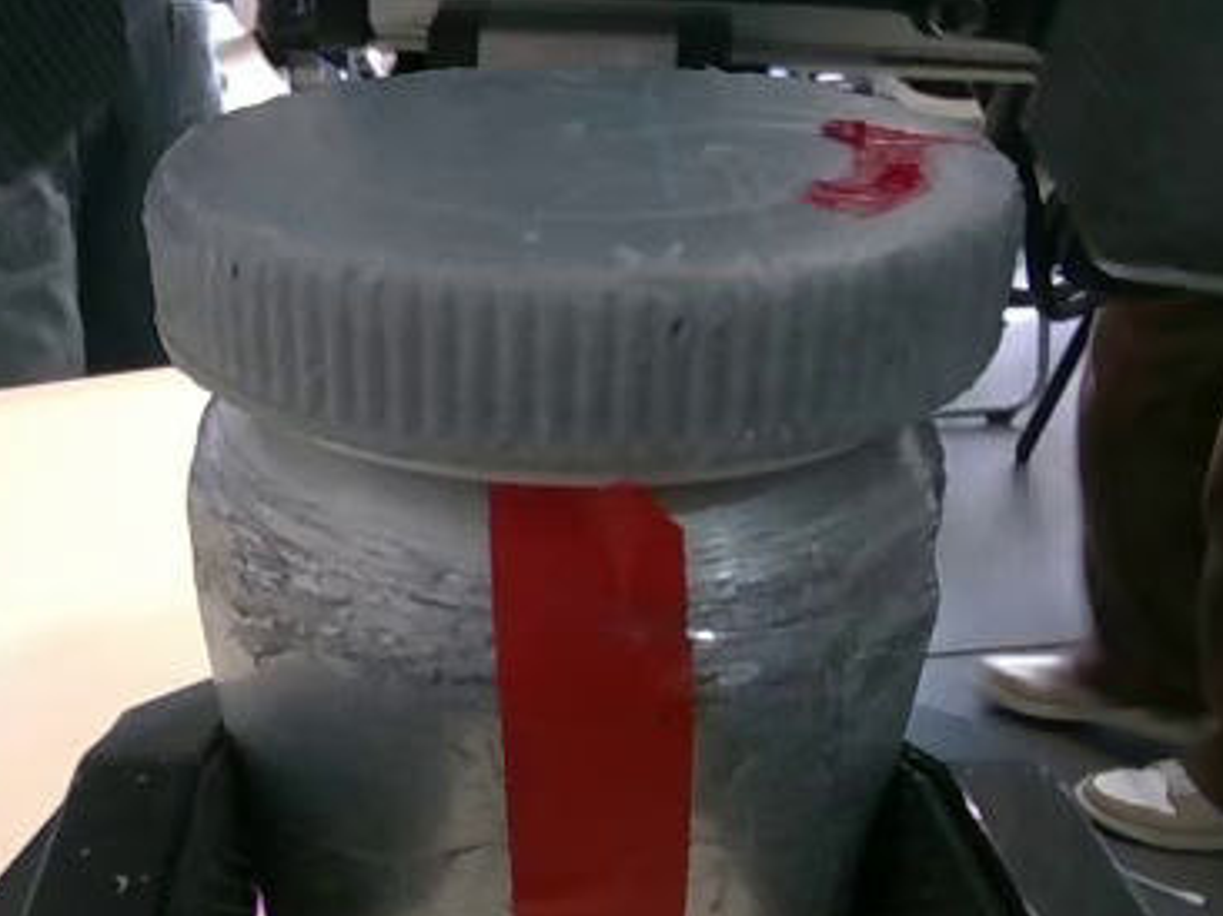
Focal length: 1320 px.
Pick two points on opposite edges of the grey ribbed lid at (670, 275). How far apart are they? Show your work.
True size ≈ 4.2 cm
Endpoints: (155, 275), (1007, 275)
Size in pixels = 1007 − 155 = 852 px
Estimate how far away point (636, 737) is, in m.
0.066
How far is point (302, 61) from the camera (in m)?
0.124
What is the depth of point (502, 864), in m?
0.070
